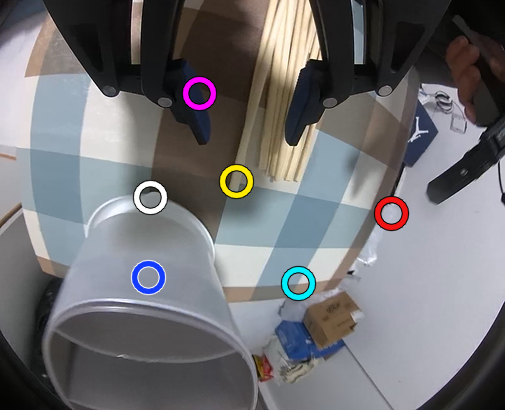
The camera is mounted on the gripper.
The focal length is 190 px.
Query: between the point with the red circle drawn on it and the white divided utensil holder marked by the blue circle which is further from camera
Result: the point with the red circle drawn on it
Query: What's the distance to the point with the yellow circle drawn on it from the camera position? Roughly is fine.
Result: approximately 0.15 metres
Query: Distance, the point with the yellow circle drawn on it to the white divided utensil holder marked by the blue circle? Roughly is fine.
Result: approximately 0.10 metres
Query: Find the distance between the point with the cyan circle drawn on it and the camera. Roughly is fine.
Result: approximately 0.23 metres
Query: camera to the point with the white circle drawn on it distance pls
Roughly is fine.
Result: approximately 0.12 metres
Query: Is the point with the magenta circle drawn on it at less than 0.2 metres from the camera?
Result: yes
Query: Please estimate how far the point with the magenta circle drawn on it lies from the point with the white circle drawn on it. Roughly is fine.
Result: approximately 0.08 metres
